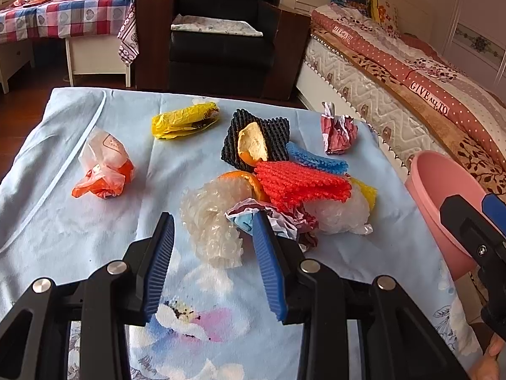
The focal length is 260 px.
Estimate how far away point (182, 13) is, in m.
1.457
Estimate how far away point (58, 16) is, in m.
1.029
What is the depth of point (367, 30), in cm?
109.6
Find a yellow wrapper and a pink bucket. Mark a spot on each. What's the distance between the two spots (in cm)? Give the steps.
Yellow wrapper: pixel (191, 120), depth ≈ 32.7 cm
Pink bucket: pixel (434, 179), depth ≈ 34.6 cm
Offset across the image ≈ 44.1 cm
Depth offset = 34.6 - 32.7 = 1.9 cm
Distance = sqrt(offset across the image^2 + depth offset^2) = sqrt(44.1^2 + 1.9^2) = 44.1 cm
